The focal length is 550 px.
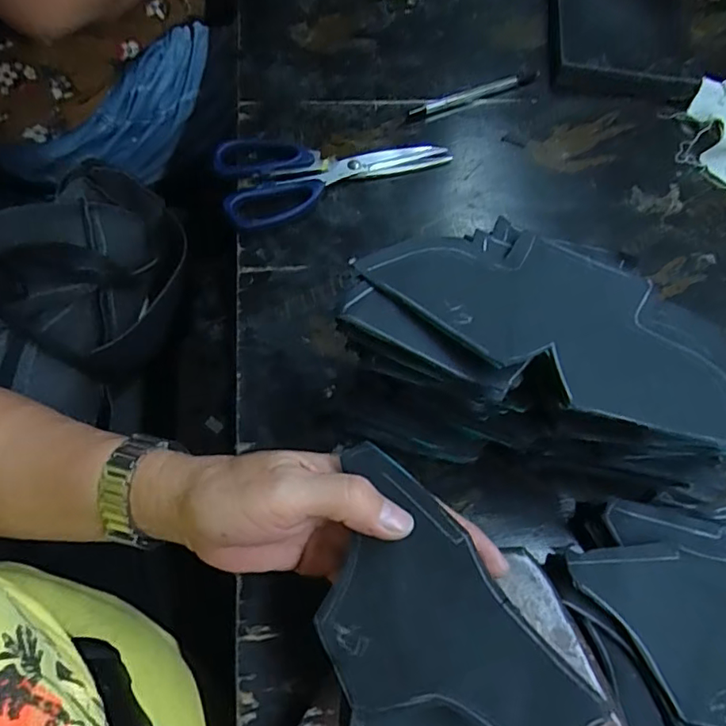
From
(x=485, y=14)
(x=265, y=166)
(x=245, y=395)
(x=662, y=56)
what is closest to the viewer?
(x=245, y=395)

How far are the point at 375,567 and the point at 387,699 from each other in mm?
53

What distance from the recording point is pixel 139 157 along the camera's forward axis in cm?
64.5

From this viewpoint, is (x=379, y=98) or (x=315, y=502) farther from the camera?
(x=379, y=98)

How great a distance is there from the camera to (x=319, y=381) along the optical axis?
1.191 feet

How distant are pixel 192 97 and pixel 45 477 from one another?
0.491m

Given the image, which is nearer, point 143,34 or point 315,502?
point 315,502

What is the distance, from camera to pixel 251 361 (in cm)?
36.5

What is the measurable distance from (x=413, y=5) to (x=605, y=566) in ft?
1.752

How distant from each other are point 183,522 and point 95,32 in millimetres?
562

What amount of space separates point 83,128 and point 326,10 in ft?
0.965

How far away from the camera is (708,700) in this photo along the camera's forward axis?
0.263m

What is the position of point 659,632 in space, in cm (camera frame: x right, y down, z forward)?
(15.0, 13.6, 27.7)

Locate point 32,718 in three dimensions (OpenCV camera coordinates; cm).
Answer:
(-11.2, 12.0, 18.5)

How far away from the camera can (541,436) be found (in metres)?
0.297

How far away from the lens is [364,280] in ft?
0.871

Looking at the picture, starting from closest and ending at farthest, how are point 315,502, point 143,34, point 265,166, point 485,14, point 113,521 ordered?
point 315,502, point 113,521, point 265,166, point 485,14, point 143,34

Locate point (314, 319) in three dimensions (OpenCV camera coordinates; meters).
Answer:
(-0.034, -0.031, 0.385)

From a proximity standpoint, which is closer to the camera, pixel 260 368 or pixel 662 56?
pixel 260 368

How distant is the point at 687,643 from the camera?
10.80 inches

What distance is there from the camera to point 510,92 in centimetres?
49.3

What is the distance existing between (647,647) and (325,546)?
0.170m

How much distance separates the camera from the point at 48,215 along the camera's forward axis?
1.475 feet
